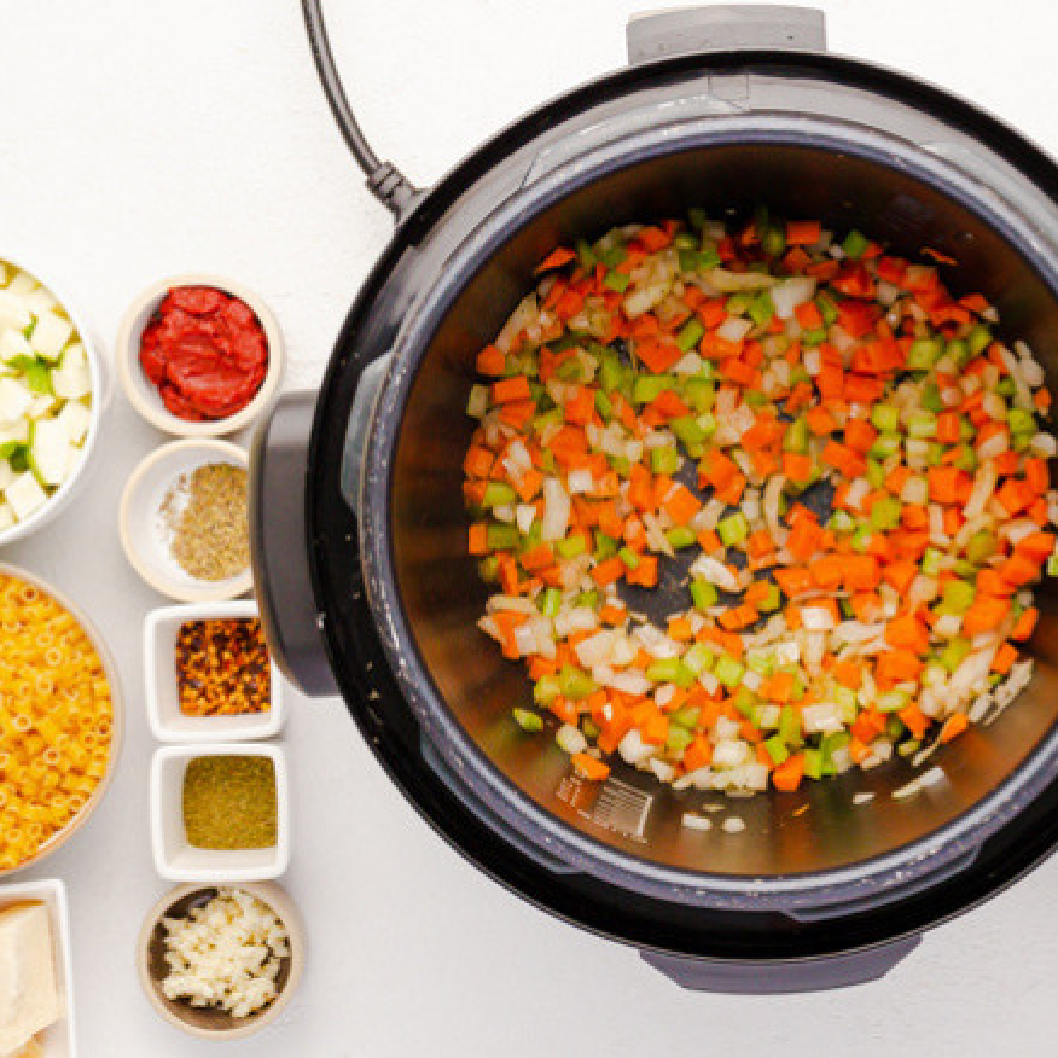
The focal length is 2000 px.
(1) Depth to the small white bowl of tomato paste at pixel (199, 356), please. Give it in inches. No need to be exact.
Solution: 29 in.
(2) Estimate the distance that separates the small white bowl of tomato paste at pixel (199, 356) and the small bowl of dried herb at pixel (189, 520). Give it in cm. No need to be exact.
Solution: 6 cm.
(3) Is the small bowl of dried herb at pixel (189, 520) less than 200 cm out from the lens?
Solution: Yep.
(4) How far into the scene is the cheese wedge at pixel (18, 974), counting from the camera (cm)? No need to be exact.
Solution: 74 cm.
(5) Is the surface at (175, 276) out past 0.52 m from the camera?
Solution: Yep.
